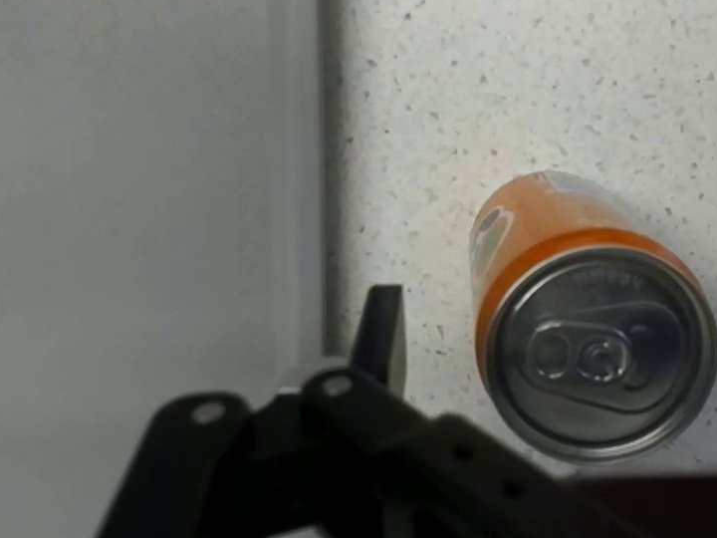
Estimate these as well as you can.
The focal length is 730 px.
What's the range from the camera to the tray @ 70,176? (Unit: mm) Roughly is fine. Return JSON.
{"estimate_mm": 273}
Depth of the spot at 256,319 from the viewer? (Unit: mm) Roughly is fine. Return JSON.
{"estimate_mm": 280}
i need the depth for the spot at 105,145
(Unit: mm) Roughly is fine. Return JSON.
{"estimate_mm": 268}
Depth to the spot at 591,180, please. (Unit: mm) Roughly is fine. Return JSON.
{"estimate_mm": 255}
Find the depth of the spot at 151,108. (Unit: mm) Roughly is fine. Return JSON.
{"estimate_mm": 263}
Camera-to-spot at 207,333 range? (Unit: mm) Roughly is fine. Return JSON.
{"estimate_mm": 284}
